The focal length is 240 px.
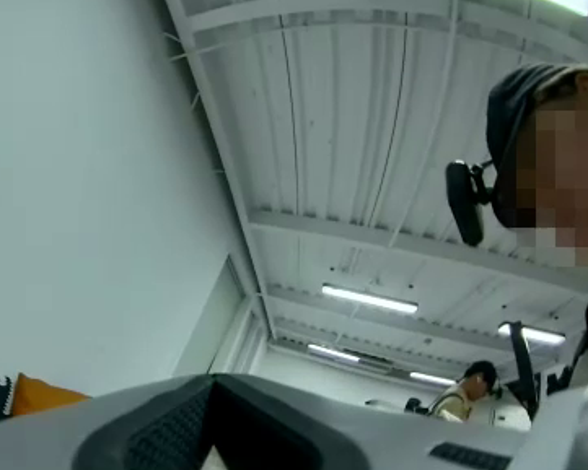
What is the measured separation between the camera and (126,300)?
3.442 feet

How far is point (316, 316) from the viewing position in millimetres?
3791

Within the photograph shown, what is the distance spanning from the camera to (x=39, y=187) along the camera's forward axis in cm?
54.8

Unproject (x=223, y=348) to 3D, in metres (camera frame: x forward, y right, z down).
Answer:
(2.894, -0.838, 1.487)

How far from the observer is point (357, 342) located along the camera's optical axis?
14.266ft

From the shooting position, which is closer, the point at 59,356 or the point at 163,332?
the point at 59,356

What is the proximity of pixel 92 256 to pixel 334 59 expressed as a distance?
1572 mm

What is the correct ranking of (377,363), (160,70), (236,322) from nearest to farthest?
(160,70), (236,322), (377,363)

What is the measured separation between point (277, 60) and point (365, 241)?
145.8 centimetres

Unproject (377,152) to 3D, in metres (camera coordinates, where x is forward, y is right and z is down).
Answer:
(1.645, 0.554, -0.534)

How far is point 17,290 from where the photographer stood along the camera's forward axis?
478 mm

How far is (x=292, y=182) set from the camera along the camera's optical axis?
2.000 m

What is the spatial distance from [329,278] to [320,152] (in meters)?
1.636

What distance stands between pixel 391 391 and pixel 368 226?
13.996 ft

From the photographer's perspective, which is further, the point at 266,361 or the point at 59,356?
the point at 266,361

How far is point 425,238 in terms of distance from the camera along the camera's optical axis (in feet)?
6.891

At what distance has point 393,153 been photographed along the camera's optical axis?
1.611 meters

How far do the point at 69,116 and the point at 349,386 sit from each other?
5.669 m

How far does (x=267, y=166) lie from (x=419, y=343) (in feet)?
12.099

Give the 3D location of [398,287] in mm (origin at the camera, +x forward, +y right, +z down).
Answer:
(2748, 1156, 544)

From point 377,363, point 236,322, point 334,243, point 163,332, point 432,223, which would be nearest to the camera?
point 163,332

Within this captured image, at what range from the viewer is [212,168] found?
1.757 metres

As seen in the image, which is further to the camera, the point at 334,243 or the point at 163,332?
the point at 334,243
